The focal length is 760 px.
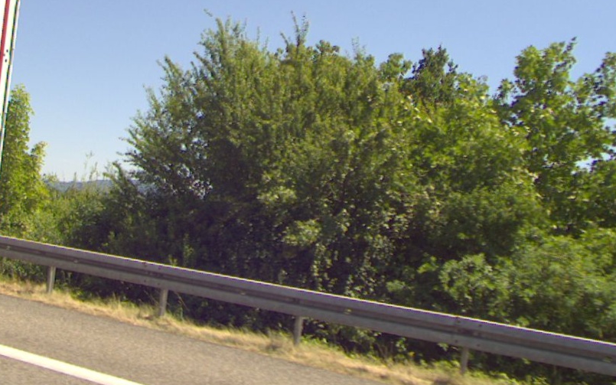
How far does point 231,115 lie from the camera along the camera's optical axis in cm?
1260

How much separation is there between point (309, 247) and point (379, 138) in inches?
79.6

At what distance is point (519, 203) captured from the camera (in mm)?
11777

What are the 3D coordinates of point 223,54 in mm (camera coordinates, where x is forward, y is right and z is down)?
(12703, -1434, -2237)

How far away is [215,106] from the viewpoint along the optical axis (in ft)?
43.3

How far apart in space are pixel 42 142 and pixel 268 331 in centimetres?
918

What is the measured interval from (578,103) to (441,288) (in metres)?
6.18

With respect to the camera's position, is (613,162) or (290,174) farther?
(613,162)

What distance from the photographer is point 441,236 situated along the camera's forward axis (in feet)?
38.8

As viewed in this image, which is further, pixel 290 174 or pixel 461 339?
pixel 290 174

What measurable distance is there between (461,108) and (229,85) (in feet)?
13.8

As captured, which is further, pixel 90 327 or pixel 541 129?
pixel 541 129

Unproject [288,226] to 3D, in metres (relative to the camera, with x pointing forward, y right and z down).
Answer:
(12.55, -0.36, 0.54)

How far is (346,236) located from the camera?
12125 millimetres

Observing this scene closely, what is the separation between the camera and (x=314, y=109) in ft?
43.2

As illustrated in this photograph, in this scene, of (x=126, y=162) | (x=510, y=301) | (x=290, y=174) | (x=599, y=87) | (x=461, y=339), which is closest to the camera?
(x=461, y=339)

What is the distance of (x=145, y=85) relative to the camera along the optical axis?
1631cm

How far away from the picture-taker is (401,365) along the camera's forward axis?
30.4 ft

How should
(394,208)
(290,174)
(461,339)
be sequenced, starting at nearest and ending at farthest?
(461,339)
(290,174)
(394,208)

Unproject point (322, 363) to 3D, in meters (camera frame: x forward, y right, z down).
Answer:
(8.52, 0.14, 1.83)

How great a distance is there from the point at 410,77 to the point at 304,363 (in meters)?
39.9

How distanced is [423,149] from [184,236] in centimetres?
489

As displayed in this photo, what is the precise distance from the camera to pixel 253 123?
1258cm
